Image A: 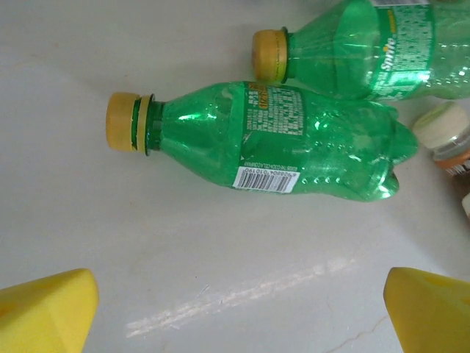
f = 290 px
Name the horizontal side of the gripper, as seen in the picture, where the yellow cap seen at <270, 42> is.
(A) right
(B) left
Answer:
A
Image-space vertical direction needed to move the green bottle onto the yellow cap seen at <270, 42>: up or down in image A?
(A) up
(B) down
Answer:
A
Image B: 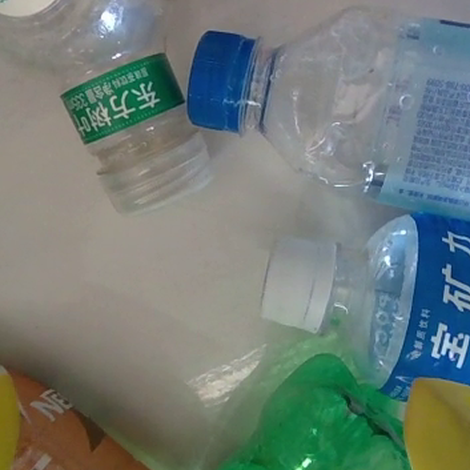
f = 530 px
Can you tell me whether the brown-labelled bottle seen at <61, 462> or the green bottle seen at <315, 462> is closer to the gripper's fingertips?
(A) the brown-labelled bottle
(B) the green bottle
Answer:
B
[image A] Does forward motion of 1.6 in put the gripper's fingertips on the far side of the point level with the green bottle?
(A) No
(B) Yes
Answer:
A
